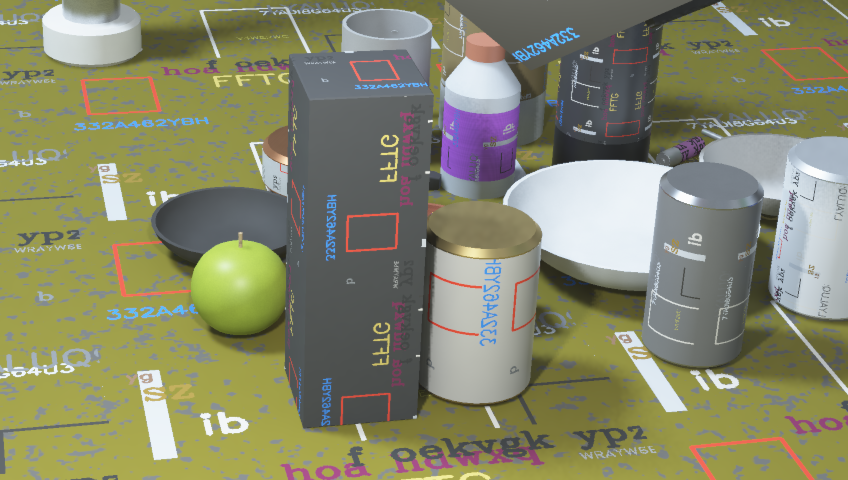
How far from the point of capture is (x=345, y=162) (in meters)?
1.014

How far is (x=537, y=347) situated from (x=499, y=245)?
0.136m

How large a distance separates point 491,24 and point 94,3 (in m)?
0.805

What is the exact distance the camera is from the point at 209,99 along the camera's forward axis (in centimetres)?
154.1

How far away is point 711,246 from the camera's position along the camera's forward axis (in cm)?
112.9

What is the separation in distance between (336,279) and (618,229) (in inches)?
14.04

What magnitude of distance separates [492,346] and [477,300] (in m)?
0.034

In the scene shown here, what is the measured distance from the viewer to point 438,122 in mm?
1516

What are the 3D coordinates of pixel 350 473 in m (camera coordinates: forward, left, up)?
(1.049, 0.043, -0.136)

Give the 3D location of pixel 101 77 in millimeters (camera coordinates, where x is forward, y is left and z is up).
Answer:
(1574, 281, 142)

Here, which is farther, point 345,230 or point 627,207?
point 627,207

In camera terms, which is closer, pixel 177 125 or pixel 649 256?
pixel 649 256

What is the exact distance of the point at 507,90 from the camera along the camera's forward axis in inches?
53.48

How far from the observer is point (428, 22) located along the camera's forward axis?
1425 millimetres

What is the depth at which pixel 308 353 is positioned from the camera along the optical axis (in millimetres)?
1065

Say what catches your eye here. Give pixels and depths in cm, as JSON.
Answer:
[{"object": "can", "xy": [479, 302], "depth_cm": 108.3}]

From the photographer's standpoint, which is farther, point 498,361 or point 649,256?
point 649,256

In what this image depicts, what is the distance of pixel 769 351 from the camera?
1200 mm
